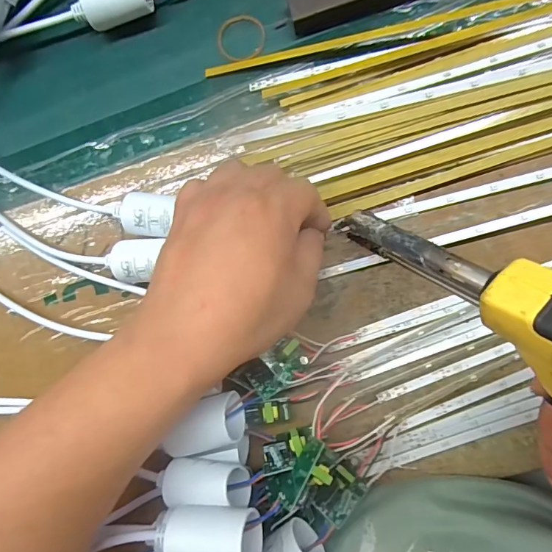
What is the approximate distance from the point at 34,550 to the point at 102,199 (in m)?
0.205

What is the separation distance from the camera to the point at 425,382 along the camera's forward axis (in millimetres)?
265

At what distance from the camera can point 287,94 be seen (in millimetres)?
276

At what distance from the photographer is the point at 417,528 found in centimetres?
24.1

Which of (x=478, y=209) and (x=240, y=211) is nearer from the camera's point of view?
(x=240, y=211)

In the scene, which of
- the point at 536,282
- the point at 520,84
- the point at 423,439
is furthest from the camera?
the point at 423,439

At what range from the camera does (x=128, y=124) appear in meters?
0.289

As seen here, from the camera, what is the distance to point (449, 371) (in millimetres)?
263

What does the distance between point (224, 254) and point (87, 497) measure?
0.126 metres

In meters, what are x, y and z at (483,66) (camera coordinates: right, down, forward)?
(0.117, -0.119, 0.239)

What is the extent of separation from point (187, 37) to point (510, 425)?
325 millimetres

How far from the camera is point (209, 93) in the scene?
0.927 feet

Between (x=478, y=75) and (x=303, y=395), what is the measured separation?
219mm

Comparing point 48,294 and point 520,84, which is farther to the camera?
point 48,294

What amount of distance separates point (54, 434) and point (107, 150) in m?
0.196

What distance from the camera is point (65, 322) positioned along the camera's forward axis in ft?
0.963

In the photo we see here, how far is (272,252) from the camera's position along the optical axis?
0.623ft

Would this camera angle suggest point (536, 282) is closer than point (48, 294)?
Yes

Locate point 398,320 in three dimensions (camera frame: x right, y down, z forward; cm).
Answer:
(7.7, 2.8, 26.7)

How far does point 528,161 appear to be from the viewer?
255mm

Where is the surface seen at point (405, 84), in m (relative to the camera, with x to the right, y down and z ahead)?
(0.076, -0.113, 0.247)

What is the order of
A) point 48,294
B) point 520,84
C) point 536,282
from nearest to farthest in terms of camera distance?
point 536,282, point 520,84, point 48,294

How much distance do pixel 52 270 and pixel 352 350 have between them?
0.710 feet
